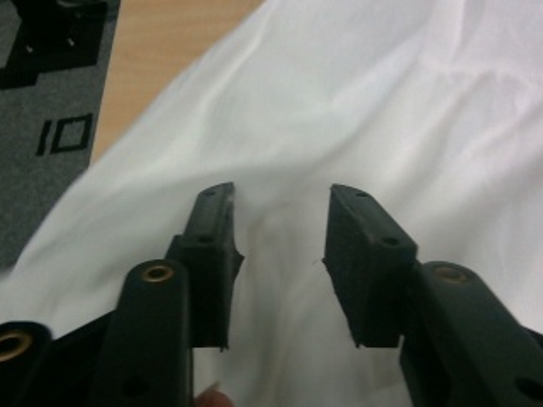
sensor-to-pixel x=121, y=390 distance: 4.7 cm
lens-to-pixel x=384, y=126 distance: 17.5 cm
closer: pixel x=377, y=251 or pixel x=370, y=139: pixel x=377, y=251
